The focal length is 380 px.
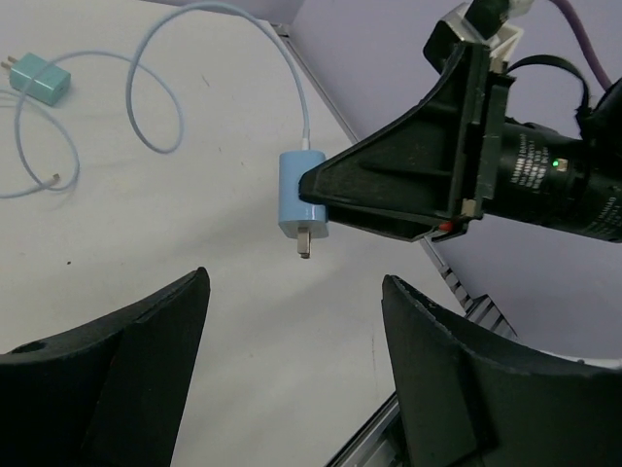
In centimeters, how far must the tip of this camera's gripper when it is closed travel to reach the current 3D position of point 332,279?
38.7

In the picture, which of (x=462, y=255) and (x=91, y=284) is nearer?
(x=91, y=284)

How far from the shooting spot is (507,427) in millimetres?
58

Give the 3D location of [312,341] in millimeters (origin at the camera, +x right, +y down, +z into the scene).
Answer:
(3, 128, 464)

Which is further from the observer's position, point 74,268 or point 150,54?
point 150,54

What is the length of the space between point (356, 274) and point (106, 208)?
1.108ft

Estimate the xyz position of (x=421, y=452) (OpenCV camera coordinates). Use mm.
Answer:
(29, 55, 96)

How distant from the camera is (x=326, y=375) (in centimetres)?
45.1

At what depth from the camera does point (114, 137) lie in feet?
1.472

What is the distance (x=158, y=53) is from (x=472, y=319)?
668 mm

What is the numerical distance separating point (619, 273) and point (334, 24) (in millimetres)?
671

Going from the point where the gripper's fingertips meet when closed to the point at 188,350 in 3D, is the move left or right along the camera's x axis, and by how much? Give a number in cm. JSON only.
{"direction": "left", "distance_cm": 3.4}

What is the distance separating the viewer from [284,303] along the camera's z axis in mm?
468

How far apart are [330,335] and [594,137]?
35.1 centimetres

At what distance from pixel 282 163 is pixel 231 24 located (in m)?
0.611

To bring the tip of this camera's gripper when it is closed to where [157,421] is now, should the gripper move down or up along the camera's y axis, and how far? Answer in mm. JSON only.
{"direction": "down", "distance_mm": 33}

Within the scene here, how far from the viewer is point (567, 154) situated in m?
0.215

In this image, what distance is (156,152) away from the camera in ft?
1.549

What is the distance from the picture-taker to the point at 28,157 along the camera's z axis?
1.256 feet

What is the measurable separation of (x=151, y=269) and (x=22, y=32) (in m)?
0.332

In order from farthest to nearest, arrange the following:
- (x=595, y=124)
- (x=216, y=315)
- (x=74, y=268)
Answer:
(x=216, y=315), (x=74, y=268), (x=595, y=124)

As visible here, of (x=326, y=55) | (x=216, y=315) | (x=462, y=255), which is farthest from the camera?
(x=326, y=55)

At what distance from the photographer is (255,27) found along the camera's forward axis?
0.742m

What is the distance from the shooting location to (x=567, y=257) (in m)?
0.609

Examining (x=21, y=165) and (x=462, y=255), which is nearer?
(x=21, y=165)

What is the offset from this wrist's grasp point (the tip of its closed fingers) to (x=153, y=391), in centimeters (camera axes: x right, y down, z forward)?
(-3.5, 2.3, -5.0)

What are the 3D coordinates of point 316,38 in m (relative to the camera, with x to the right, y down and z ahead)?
(0.014, -0.421, 0.806)
